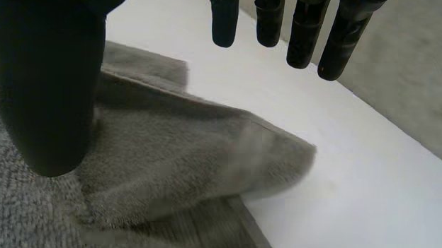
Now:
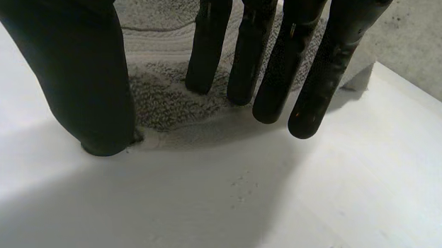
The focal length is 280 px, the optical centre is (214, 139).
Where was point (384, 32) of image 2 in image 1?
[432, 119]
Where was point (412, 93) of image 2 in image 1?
out of view
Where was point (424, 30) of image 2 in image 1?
out of view
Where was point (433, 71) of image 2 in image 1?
out of view
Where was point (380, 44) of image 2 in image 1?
[427, 130]
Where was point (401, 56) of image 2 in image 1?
out of view
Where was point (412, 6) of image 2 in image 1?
out of view
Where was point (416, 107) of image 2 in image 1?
out of view
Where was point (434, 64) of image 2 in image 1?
out of view
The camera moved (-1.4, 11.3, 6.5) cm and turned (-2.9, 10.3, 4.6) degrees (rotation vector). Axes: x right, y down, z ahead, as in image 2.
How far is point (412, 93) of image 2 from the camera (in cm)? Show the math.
In image 1: out of view, so can't triangulate
Estimated depth ≈ 47.3 cm
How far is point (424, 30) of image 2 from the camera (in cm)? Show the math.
In image 1: out of view, so can't triangulate
Estimated depth ≈ 50.4 cm
